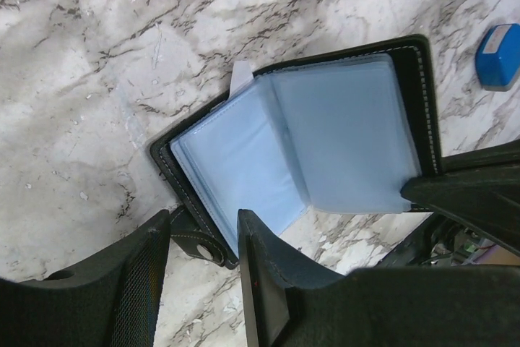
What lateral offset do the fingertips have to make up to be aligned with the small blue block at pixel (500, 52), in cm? About 25.7 centimeters to the right.
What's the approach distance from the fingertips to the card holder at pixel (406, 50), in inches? Estimated 1.4 inches.
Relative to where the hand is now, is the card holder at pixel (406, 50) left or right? Confirmed: right.
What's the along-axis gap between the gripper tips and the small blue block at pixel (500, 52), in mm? 177 millimeters more.
